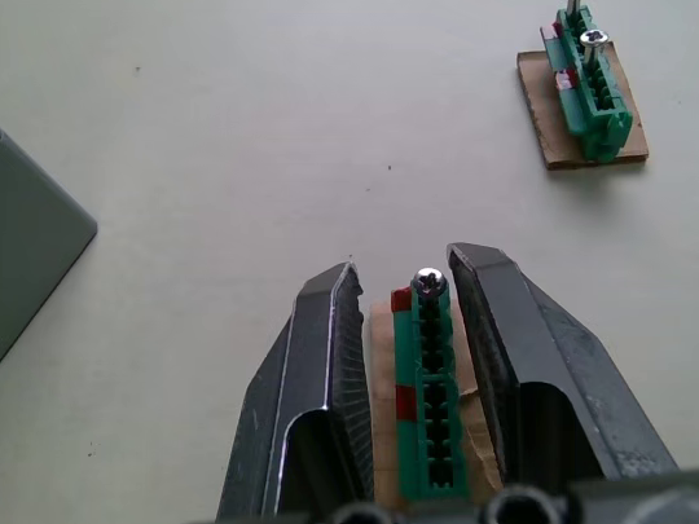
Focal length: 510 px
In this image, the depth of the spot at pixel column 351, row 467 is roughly 6.9 cm.
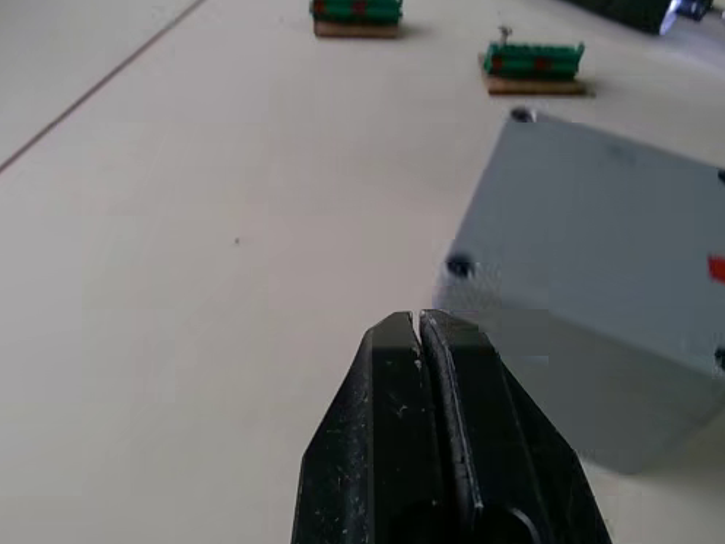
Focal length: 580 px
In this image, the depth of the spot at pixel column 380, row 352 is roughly 7.7 cm.
